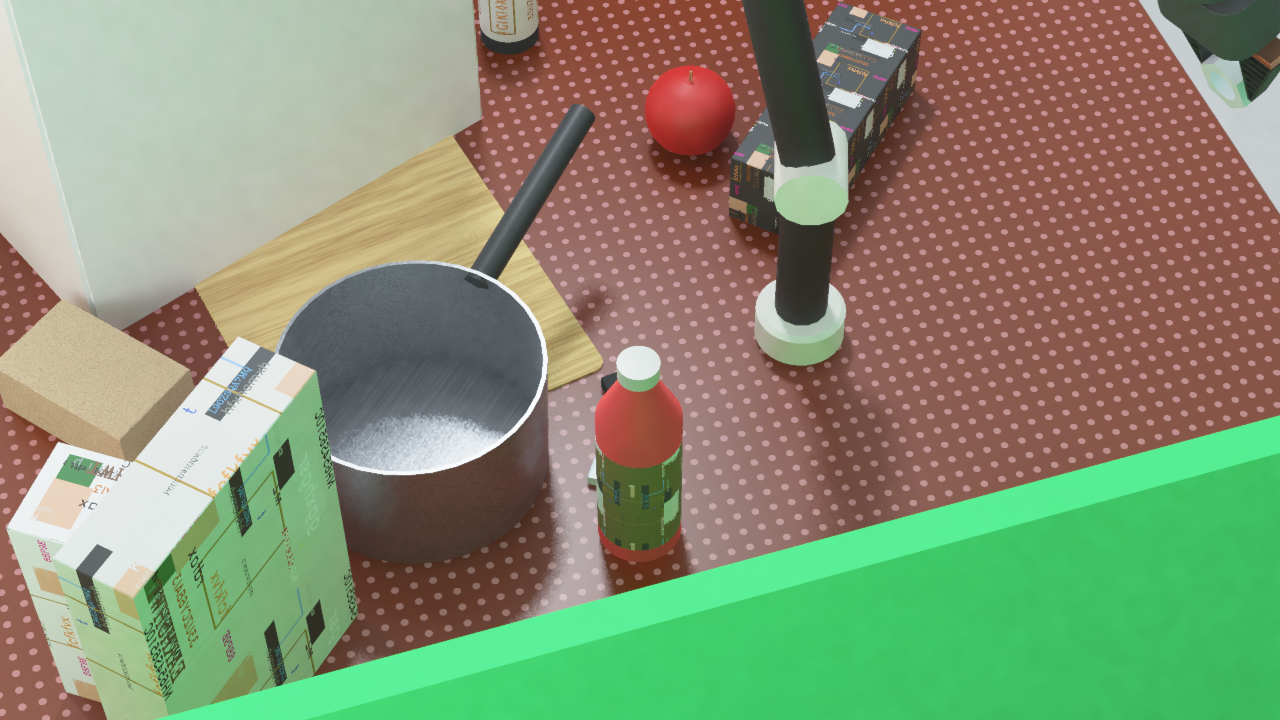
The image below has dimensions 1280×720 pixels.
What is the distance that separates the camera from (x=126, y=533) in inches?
56.89

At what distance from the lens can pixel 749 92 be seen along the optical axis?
6.823 ft

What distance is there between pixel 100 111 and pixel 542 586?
47.3cm

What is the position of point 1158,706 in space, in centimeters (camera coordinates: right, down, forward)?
(28.1, 18.8, 129.9)

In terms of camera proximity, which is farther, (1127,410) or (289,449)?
(1127,410)

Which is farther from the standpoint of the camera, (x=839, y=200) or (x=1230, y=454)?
(x=839, y=200)

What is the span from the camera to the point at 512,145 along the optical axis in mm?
2041

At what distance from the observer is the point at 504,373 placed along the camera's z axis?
186.4 cm

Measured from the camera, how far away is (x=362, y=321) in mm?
1834

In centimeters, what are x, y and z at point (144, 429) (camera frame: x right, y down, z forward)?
(-37.3, 5.2, 180.4)

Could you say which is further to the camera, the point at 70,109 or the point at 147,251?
the point at 147,251

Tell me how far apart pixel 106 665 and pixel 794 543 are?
529mm

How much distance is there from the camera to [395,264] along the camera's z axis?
1801 millimetres

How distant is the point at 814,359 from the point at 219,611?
1.835ft

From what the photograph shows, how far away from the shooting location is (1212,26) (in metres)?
1.57

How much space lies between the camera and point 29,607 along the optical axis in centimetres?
174.9

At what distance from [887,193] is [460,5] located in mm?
387

